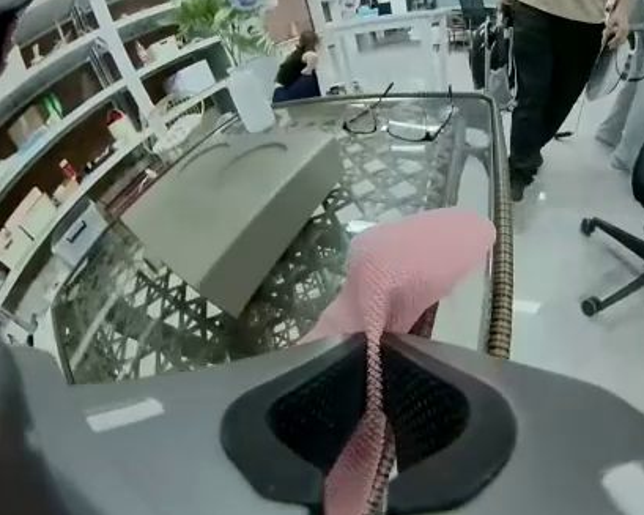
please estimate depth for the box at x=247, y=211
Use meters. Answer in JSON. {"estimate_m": 0.182}
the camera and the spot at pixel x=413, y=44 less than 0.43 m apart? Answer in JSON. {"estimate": false}
